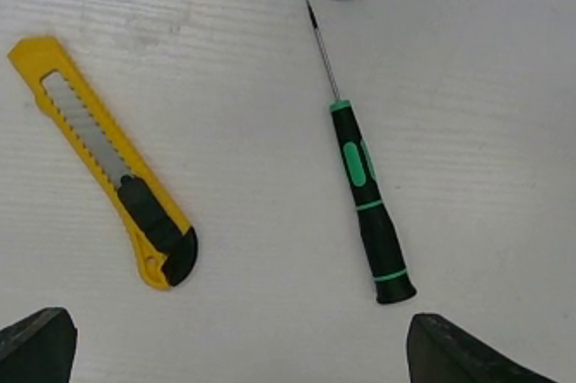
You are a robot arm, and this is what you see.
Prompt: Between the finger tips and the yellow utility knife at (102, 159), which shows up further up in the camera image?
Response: the yellow utility knife at (102, 159)

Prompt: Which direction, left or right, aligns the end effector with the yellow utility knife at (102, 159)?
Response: left

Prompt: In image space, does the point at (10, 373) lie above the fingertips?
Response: no

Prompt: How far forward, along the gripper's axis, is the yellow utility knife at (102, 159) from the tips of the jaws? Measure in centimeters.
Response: roughly 14.3 cm

